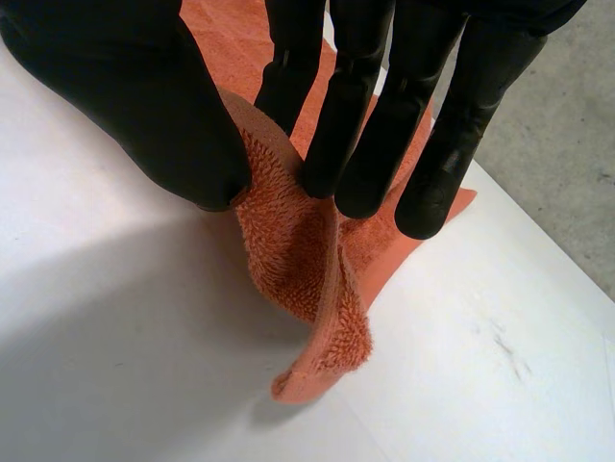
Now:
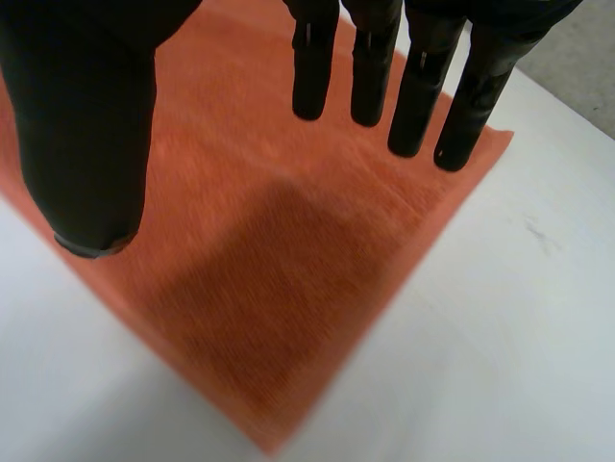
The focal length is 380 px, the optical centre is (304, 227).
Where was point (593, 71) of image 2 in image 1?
[540, 173]
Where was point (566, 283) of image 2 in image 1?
[541, 419]
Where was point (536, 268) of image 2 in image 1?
[510, 396]
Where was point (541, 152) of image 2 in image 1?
[500, 248]
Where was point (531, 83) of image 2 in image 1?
[484, 173]
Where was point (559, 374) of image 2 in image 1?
out of view
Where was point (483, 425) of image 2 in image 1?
out of view
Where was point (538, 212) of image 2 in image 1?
[504, 320]
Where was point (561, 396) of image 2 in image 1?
out of view
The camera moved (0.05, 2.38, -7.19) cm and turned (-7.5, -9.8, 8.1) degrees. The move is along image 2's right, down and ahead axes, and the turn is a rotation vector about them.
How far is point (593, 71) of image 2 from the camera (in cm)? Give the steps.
Same point in image 1: (540, 173)
Lens distortion: small
Without the rotation = (540, 173) rotated by (7.5, 9.8, -8.1) degrees = (637, 66)
Disparity in x = 637 - 593 = 44 px
Pixels from centre = 637 - 304 = 333 px
Depth = (focal length * move right - pixels from centre * move ahead) / disparity = (380 * 0.05 - 333 * (-7.19)) / 44 = (19 - (-2394.27)) / 44 = 2413.27 / 44 = 54.8 cm
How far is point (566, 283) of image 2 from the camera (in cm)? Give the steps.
Same point in image 1: (541, 419)
Lens distortion: small
Without the rotation = (541, 419) rotated by (7.5, 9.8, -8.1) degrees = (651, 340)
Disparity in x = 651 - 566 = 85 px
Pixels from centre = 651 - 304 = 347 px
Depth = (focal length * move right - pixels from centre * move ahead) / disparity = (380 * 0.05 - 347 * (-7.19)) / 85 = (19 - (-2494.93)) / 85 = 2513.93 / 85 = 29.6 cm
